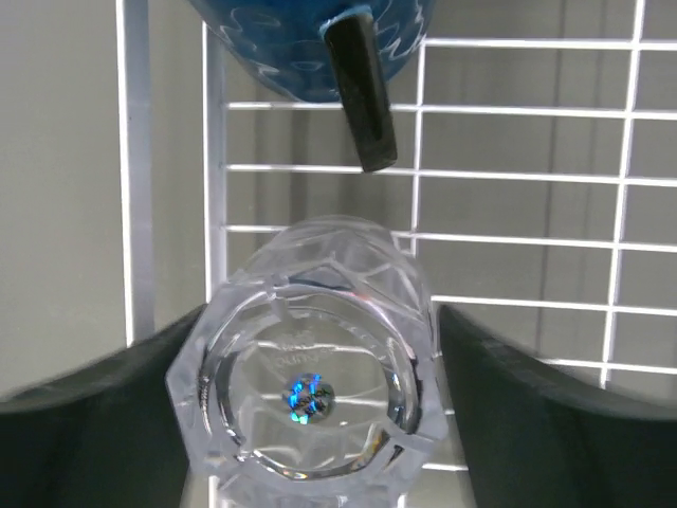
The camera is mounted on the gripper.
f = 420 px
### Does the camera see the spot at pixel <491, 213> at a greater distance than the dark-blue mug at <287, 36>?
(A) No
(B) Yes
B

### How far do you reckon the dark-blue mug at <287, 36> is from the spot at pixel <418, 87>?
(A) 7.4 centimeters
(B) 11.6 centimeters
B

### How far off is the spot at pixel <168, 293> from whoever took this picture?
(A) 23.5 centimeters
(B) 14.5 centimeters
A

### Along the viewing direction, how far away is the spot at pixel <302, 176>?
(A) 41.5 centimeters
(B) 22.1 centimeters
B

